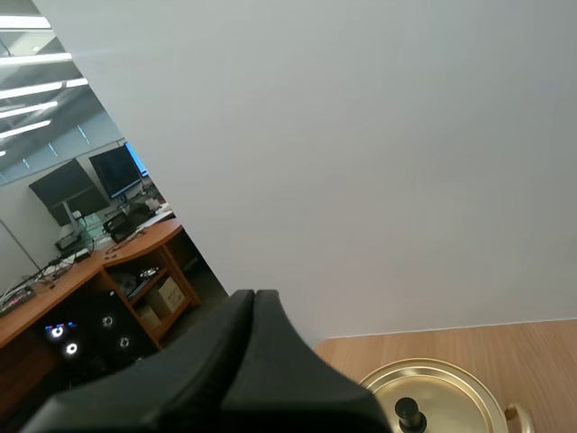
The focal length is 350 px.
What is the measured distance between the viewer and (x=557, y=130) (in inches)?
14.39

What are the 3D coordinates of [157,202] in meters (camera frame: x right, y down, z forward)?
(-1.165, -0.112, 2.964)

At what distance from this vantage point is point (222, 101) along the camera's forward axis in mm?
452

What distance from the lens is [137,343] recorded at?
203.9cm

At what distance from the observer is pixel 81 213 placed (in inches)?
99.09

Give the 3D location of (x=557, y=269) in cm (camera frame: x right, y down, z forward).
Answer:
(33.1, 6.8, 43.7)

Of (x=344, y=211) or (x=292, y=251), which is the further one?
(x=292, y=251)

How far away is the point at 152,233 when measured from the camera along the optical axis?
221.4 cm

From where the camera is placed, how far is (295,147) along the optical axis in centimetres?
45.6

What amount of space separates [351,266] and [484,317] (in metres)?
0.205

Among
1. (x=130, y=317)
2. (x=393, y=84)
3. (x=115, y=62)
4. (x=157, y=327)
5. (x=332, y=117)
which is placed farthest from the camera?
(x=157, y=327)

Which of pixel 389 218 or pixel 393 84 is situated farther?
pixel 389 218

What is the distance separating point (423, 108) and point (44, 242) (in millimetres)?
2759

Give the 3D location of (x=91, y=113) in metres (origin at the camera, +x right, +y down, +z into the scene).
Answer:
(-1.999, -1.008, 3.416)

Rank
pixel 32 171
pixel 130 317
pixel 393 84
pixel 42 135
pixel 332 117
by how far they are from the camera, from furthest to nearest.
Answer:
pixel 42 135 → pixel 32 171 → pixel 130 317 → pixel 332 117 → pixel 393 84

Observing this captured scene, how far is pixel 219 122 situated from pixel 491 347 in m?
0.479

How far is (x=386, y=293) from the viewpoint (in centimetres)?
53.8

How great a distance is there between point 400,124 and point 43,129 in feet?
12.104

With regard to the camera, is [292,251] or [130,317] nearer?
[292,251]

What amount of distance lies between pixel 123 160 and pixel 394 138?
10.157 ft

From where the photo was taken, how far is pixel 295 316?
0.620m

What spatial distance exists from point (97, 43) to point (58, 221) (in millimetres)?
2507

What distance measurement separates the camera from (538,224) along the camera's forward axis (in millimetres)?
419
